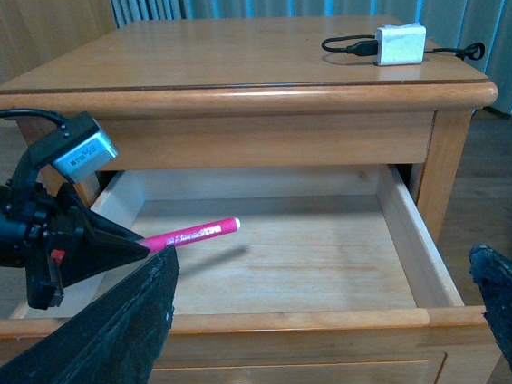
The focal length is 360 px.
From the fingertips, the distance to the drawer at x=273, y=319 comes to six inches.
The marker appears at a camera distance of fourteen inches.
The horizontal offset in the image from the tool tip to the marker is four inches to the left.
